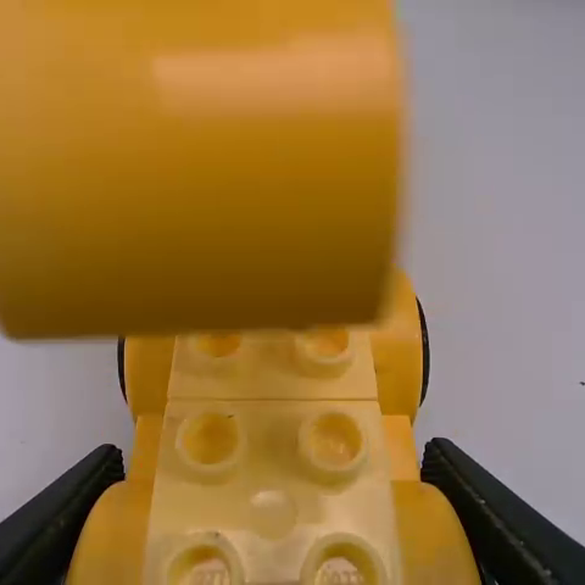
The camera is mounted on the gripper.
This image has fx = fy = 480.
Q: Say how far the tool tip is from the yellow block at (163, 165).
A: 7.6 cm.
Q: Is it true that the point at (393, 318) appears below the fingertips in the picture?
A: No.
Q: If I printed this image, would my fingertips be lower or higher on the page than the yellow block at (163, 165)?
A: Lower.
